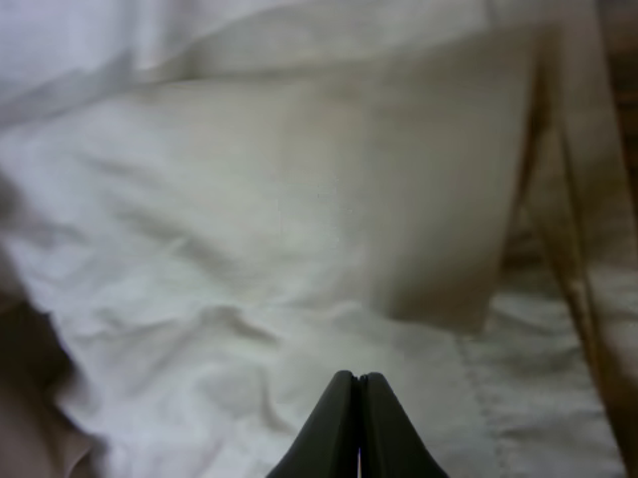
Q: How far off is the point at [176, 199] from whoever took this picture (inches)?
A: 6.3 inches from the camera.
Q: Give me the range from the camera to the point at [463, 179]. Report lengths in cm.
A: The point at [463, 179] sits about 10.7 centimeters away.
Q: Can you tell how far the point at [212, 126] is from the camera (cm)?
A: Approximately 14.1 centimeters.
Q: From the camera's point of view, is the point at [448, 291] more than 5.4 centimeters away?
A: Yes
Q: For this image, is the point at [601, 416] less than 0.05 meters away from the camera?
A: No
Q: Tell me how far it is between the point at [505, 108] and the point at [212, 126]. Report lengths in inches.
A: Around 3.5 inches.
